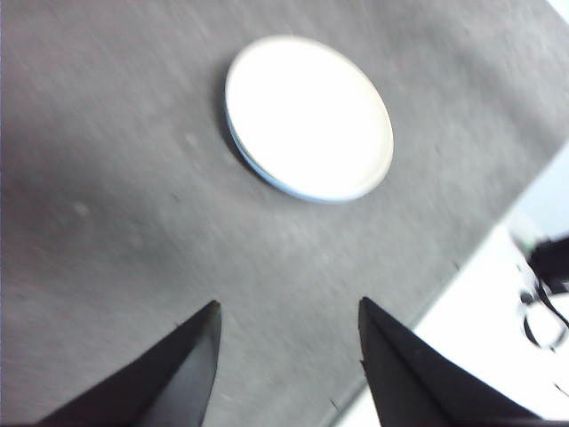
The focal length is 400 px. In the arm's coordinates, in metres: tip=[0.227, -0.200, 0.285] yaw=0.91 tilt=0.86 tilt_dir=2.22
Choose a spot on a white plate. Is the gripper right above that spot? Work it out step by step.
White plate: pixel (308, 119)
Where the gripper would land: (206, 380)
Offset right in the picture ≈ 0.092 m
Offset up in the picture ≈ 0.286 m
Picture right, in the arm's axes = (cos(yaw), sin(yaw)) = (cos(0.91), sin(0.91)) = (0.614, 0.790)
Picture up, in the arm's axes = (-sin(yaw), cos(yaw)) = (-0.790, 0.614)
Move = offset right × picture right + offset up × picture up = 0.092 × (0.614, 0.790) + 0.286 × (-0.790, 0.614) = (-0.169, 0.248) m
New position = tip + move = (0.227, -0.200) + (-0.169, 0.248) = (0.058, 0.048) m
Length of the move = √((-0.169)² + 0.248²) = 0.300 m
Lined up (within 0.02 m)? 0.300 ≥ 0.02, so no
